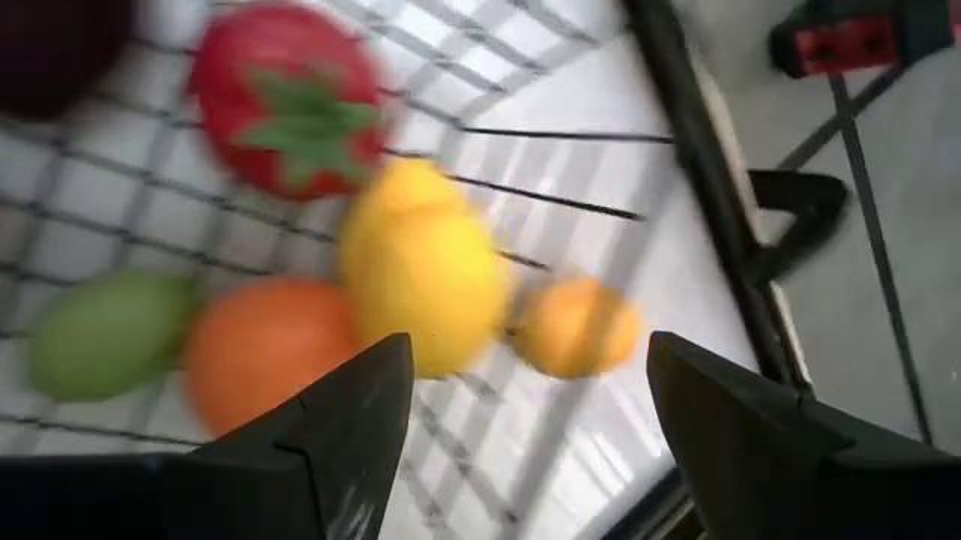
1. Estimate the distance from the fingertips to the lemon near (x=425, y=273). Use centimetres. Round it.
7
